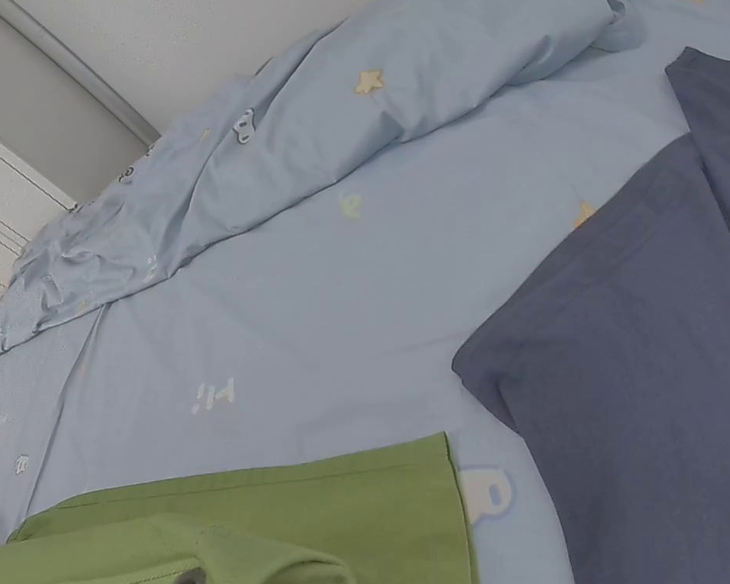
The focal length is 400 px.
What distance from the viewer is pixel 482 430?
230 mm

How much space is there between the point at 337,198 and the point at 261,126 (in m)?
0.167

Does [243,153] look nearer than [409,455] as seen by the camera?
No

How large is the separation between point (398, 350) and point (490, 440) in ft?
0.293

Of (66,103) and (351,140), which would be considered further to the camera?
(66,103)

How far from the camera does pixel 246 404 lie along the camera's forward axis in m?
0.312

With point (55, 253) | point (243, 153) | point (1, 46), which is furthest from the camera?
point (1, 46)

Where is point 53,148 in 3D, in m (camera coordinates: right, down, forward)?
(-0.942, -0.513, 1.013)

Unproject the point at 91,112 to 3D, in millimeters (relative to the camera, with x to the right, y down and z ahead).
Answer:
(-938, -718, 1217)

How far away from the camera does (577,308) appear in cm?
23.6

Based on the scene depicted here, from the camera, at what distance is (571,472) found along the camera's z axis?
0.625ft

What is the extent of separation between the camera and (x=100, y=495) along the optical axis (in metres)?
0.298

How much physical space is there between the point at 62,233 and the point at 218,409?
836 millimetres

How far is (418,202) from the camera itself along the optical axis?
37.1cm

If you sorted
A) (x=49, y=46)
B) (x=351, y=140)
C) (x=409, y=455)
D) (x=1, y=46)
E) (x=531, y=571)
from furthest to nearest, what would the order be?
(x=49, y=46)
(x=1, y=46)
(x=351, y=140)
(x=409, y=455)
(x=531, y=571)

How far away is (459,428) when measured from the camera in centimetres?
23.6

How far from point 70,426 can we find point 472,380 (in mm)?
488

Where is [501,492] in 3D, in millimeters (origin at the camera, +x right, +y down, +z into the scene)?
(79, 102, 205)

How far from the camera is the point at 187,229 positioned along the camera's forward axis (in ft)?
1.610

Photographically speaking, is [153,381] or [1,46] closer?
[153,381]

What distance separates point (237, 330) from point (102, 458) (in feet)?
0.695

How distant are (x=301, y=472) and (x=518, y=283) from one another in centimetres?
19.1

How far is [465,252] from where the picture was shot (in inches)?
12.39
